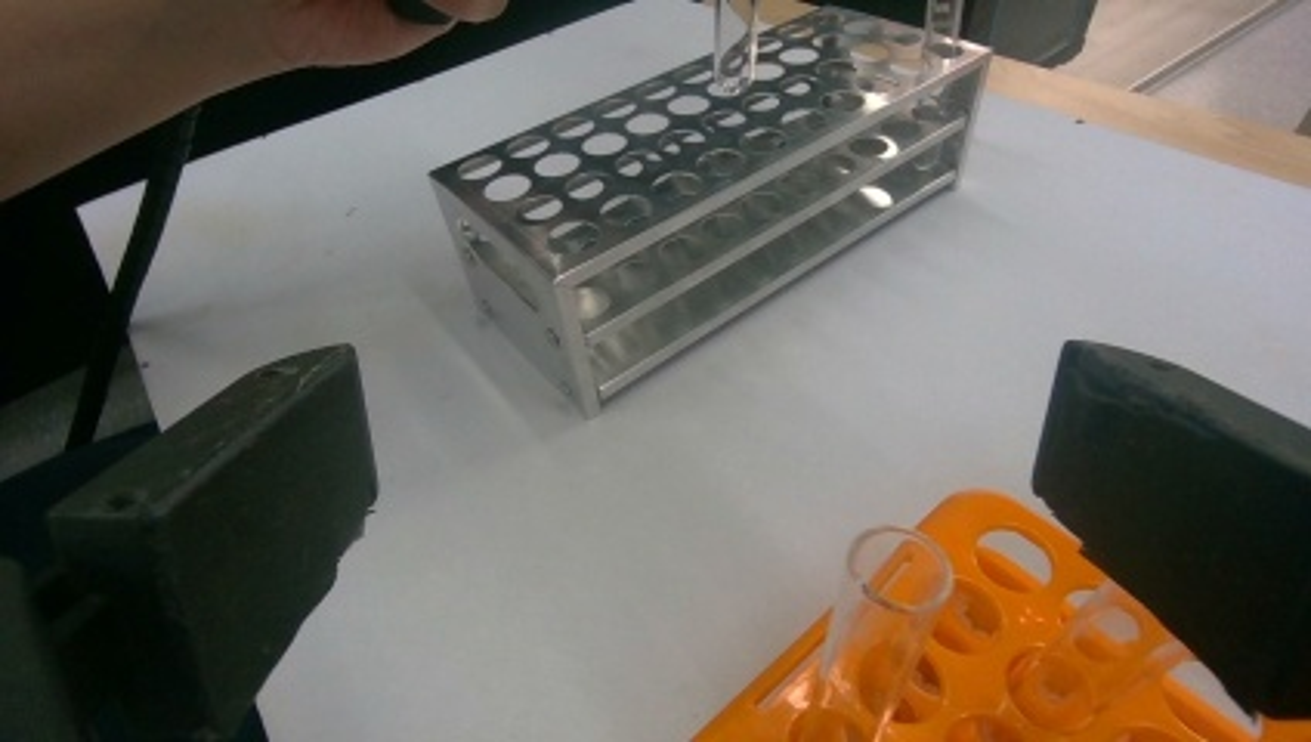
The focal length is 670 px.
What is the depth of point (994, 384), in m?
0.266
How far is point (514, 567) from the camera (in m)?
0.231
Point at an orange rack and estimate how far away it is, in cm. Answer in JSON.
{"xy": [1009, 610], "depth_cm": 15.6}
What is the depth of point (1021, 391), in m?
0.263
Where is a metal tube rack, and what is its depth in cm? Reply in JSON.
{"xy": [663, 205], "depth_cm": 24.5}
